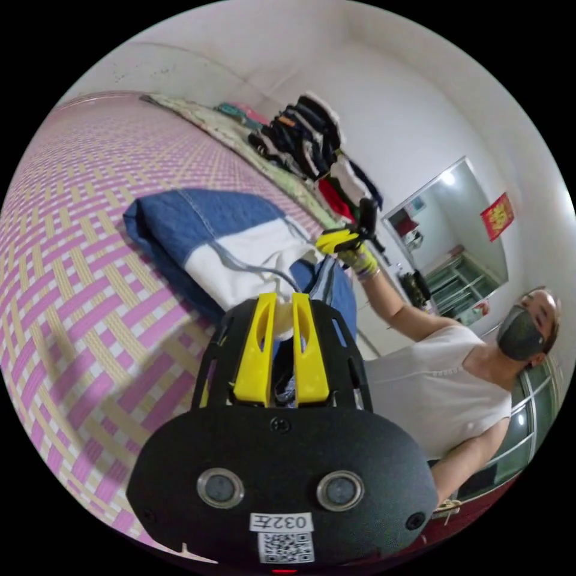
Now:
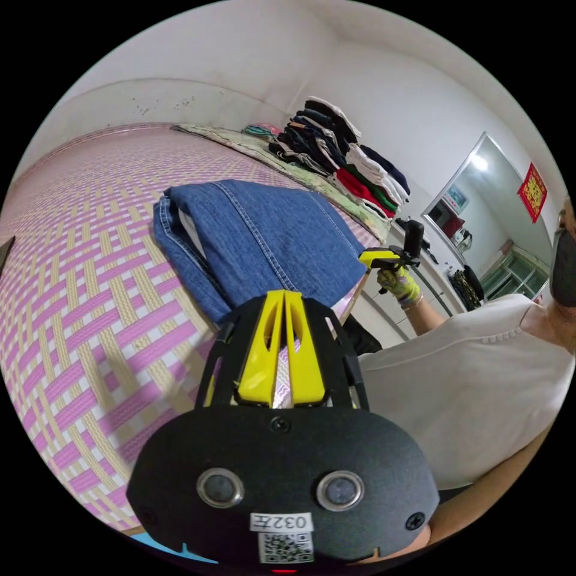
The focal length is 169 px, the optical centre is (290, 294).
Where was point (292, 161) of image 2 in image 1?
[273, 160]
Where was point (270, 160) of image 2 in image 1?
[250, 156]
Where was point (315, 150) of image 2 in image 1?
[299, 152]
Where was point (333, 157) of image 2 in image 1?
[314, 160]
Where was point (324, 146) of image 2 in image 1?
[309, 148]
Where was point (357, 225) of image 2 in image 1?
hidden
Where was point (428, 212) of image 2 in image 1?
[388, 217]
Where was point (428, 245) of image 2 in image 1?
[383, 249]
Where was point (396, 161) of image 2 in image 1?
[367, 166]
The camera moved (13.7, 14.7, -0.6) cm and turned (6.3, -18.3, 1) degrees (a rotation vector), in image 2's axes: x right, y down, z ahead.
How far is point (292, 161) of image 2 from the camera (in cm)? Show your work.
Match in image 1: (273, 160)
Lens distortion: too large to triangulate
Depth ≈ 82.6 cm
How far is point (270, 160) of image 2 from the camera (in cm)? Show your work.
Match in image 1: (250, 156)
Lens distortion: too large to triangulate
Depth ≈ 77.7 cm
